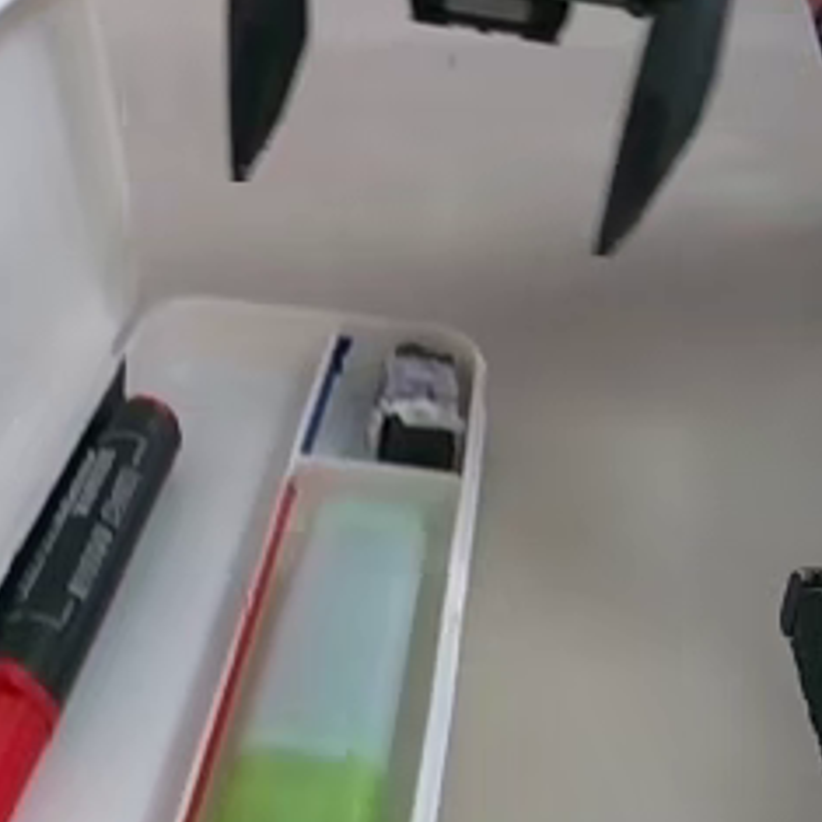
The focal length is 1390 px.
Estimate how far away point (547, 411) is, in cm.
34.2
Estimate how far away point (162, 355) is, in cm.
35.4
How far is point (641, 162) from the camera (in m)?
0.291
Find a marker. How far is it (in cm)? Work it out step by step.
Pixel: (68, 578)
Endpoints: (4, 610), (89, 649)
Size in pixels = √((89 - 4)² + (649 - 610)²) = 94 px
Actual size ≈ 1.7 cm
Depth = focal length · actual size / size in pixels = 1390 · 1.7 / 94 = 25.1 cm
